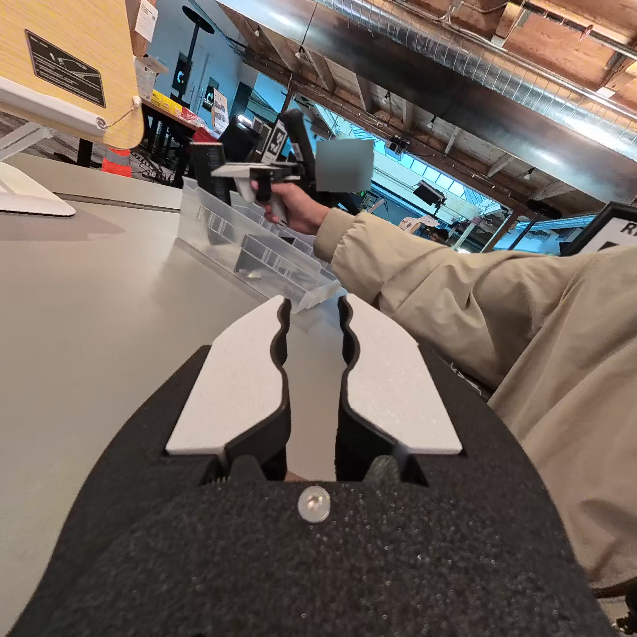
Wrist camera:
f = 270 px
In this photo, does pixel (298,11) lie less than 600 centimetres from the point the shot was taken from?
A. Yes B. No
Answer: A
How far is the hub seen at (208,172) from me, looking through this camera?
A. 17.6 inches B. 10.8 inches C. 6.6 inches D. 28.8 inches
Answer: A
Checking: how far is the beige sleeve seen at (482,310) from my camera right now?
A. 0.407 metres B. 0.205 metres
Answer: A
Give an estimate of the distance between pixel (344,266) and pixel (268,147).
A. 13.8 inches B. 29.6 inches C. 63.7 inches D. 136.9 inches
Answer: C
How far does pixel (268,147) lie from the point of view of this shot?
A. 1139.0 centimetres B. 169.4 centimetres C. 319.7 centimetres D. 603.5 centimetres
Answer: B
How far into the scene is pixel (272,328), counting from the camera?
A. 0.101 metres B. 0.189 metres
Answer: A
